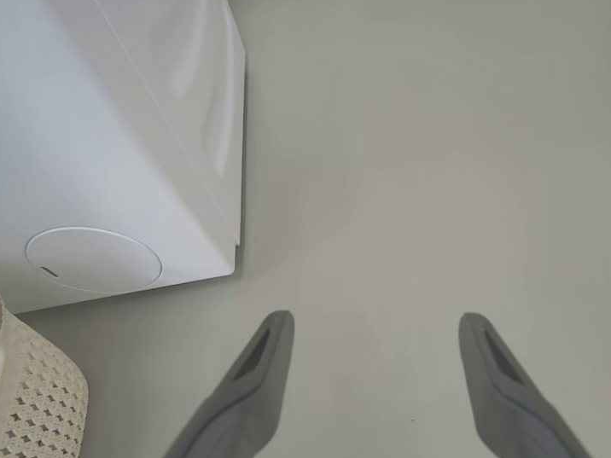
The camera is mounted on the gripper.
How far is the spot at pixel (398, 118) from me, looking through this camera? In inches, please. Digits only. 20.8
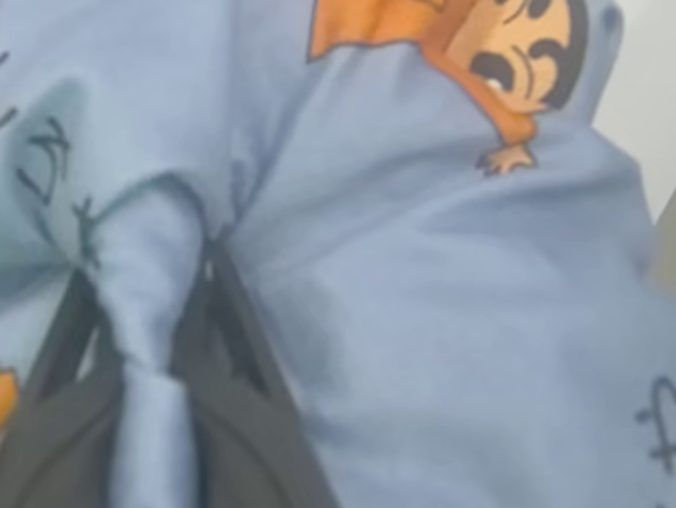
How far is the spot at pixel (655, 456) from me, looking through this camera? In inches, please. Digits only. 4.0
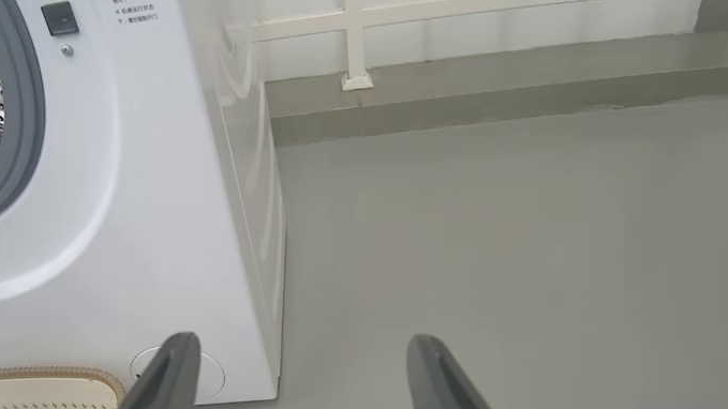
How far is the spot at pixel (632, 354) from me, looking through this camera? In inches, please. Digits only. 24.8
